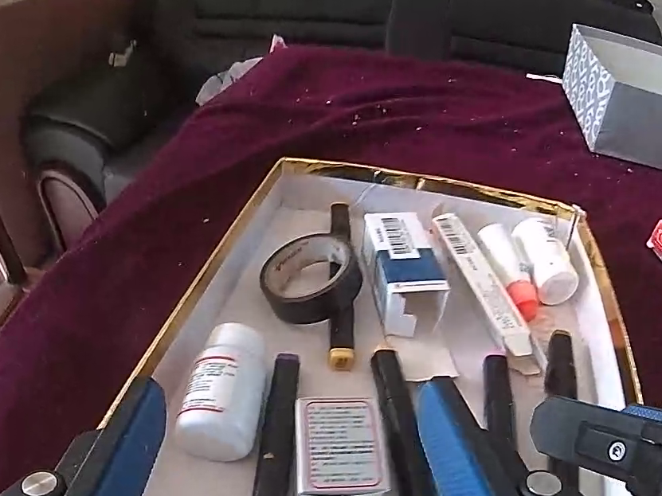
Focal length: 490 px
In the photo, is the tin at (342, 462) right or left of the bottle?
Right
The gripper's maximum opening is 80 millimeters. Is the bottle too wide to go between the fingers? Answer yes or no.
No
